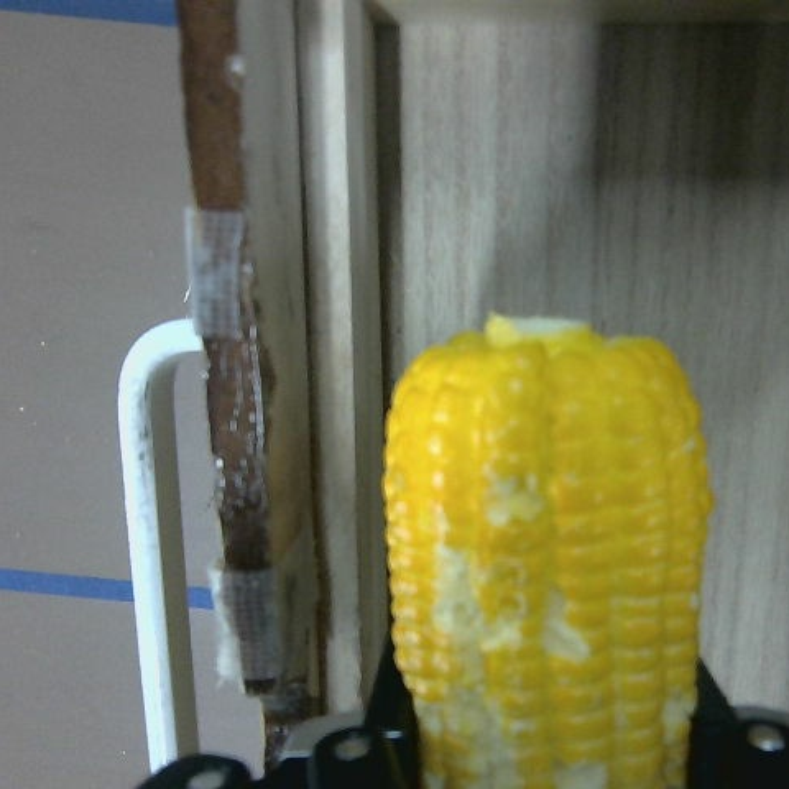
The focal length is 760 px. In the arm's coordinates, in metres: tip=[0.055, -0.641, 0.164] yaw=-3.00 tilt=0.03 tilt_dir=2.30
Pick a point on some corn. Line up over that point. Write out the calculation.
Corn: pixel (548, 500)
Where the gripper would land: (516, 576)
Gap right in the picture ≈ -0.001 m
Gap up in the picture ≈ 0.050 m
Picture right, in the arm's axes = (cos(yaw), sin(yaw)) = (cos(-3.00), sin(-3.00)) = (-0.990, -0.141)
Picture up, in the arm's axes = (-sin(yaw), cos(yaw)) = (0.141, -0.990)
Move = gap right × picture right + gap up × picture up = -0.001 × (-0.990, -0.141) + 0.050 × (0.141, -0.990) = (0.008, -0.049) m
New position = tip + move = (0.055, -0.641) + (0.008, -0.049) = (0.063, -0.690) m
Length of the move = √(0.008² + (-0.049)²) = 0.050 m
Lined up before moving (within 0.02 m)? 0.050 ≥ 0.02, so no
